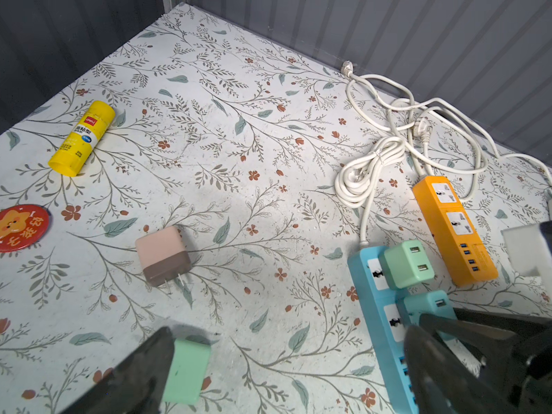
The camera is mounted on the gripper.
Give me the depth of the red badge at column 14, row 228. (Unit: centimeters) Write numbers in words. twenty-four centimetres
Depth estimate for point column 465, row 158, please. (Unit: centimeters) Write numbers in words. forty-six centimetres
How far into the scene is point column 79, row 388, counting from the camera in centimeters? Write numbers in words. twenty centimetres
Find the distance between point column 120, row 193 and the camera. (Unit: centimeters) Write numbers in words. twenty-nine centimetres
How far does point column 217, row 60 lie from the point of view of this shot in centimeters? Write numbers in words. forty-four centimetres
